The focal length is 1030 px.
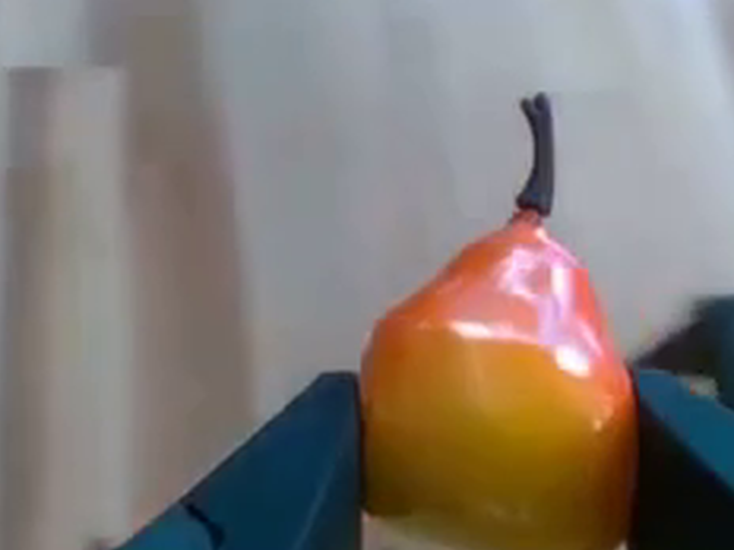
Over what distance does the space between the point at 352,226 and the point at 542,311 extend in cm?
30.1

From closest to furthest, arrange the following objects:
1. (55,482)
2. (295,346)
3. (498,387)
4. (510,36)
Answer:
1. (498,387)
2. (55,482)
3. (295,346)
4. (510,36)

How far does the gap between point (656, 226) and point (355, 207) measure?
12.4 centimetres

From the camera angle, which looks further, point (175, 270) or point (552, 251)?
point (175, 270)

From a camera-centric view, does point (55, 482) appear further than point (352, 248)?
No

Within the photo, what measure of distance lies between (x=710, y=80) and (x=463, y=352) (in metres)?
0.40

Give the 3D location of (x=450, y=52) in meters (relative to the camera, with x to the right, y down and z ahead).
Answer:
(0.037, -0.097, 0.438)

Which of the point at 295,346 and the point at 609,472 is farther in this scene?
the point at 295,346

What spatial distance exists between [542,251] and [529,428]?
2.2 cm

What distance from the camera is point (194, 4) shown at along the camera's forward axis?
43.0cm

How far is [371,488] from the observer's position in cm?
9.8

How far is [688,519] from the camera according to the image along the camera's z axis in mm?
82

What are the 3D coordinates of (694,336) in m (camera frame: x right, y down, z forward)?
(0.084, 0.016, 0.259)

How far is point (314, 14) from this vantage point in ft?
1.43

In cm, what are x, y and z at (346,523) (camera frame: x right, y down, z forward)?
(-0.2, 2.1, 8.6)

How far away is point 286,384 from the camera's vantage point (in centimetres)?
37.0

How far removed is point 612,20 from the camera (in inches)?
18.00

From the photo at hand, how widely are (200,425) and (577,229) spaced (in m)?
0.17

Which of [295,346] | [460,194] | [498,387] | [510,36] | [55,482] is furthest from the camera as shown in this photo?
[510,36]

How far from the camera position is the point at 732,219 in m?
0.42

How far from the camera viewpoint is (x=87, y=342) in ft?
1.20

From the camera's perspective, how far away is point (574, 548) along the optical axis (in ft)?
0.31

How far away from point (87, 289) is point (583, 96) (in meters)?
0.22
